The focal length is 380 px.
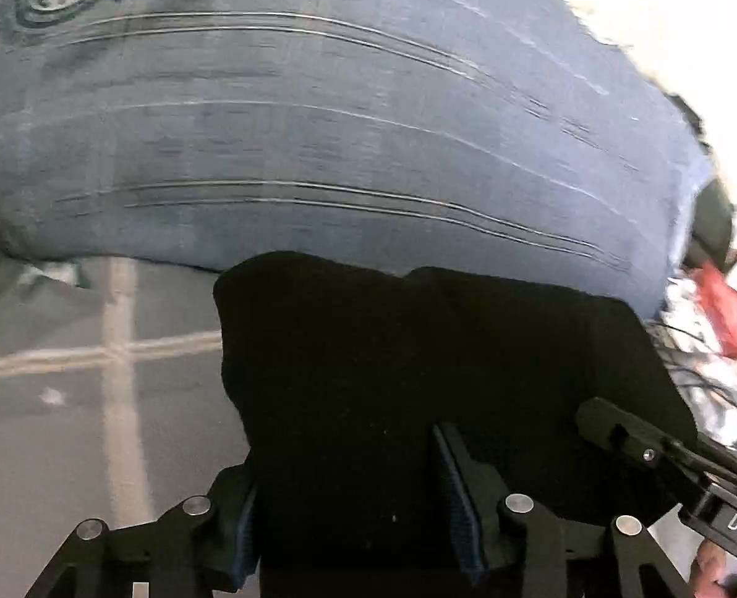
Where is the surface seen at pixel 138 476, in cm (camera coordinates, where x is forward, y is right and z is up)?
(16.2, -12.5, -9.4)

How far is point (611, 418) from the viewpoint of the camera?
12.5 centimetres

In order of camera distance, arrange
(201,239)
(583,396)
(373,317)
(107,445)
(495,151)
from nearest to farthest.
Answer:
(373,317) < (583,396) < (107,445) < (201,239) < (495,151)

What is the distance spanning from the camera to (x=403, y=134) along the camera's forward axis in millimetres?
325

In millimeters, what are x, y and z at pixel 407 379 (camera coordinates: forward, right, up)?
(110, 12, -23)

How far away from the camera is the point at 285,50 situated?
0.261 m

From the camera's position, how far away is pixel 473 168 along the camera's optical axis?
1.191ft

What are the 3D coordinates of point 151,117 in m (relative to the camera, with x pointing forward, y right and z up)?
(0.243, -0.169, 0.149)

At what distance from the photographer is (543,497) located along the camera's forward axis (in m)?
0.114

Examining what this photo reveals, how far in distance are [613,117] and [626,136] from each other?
0.138 feet

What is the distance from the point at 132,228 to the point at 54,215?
0.256ft

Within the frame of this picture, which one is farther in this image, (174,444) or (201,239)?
(201,239)

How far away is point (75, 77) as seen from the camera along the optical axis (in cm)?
20.0

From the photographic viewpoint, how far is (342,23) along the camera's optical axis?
266 mm

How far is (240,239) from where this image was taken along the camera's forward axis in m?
0.320

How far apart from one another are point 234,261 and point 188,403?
154 millimetres

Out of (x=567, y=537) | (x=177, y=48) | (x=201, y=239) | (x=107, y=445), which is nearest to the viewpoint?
(x=567, y=537)

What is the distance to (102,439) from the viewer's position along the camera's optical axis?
16.9cm

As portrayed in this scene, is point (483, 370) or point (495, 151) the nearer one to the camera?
point (483, 370)

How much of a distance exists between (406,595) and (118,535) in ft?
0.248

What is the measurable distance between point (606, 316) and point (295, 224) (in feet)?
0.848

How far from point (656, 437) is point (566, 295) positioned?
0.076 metres

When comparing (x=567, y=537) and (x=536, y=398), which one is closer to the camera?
(x=567, y=537)
